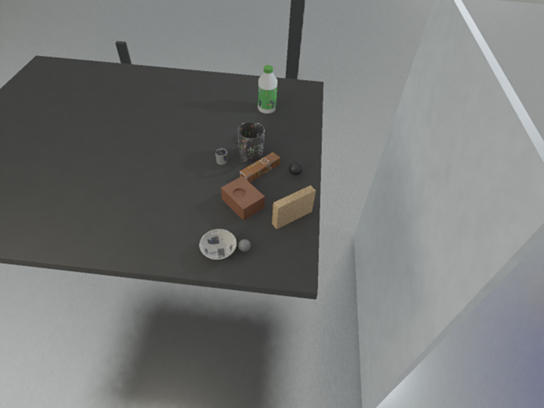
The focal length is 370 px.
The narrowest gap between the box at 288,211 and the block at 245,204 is 5.4 cm.
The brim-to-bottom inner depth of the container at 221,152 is 2.8 cm.
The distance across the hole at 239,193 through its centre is 3.4 cm.
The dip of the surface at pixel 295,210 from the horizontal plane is 90°.
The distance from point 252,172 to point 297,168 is 12.5 cm.
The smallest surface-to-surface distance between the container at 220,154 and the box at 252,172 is 7.2 cm.
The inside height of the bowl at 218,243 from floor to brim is 2.5 cm.
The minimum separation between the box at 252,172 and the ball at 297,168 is 3.7 cm.
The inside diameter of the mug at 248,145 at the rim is 7.3 cm.
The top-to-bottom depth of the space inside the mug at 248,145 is 9.0 cm.
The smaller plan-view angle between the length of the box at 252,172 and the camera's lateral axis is 43°.
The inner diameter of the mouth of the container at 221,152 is 3.0 cm.
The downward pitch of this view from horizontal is 49°.
